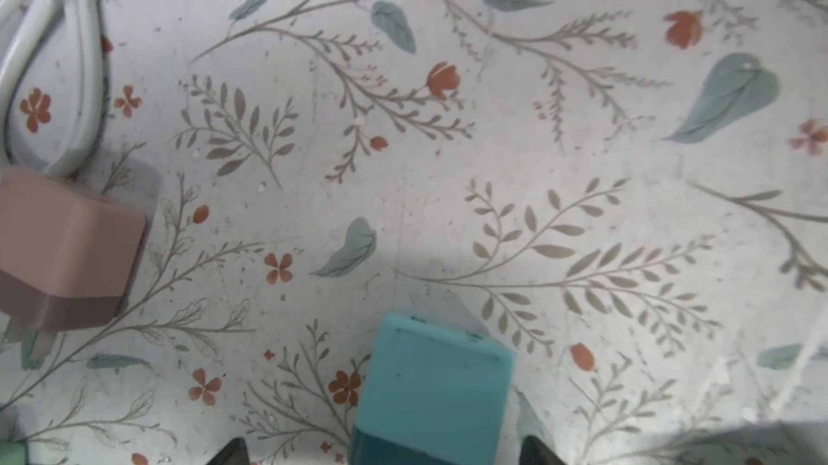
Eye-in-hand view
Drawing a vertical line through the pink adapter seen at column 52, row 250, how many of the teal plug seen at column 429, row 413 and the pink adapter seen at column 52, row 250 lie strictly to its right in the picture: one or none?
one

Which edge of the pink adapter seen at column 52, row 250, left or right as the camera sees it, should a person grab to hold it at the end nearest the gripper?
right

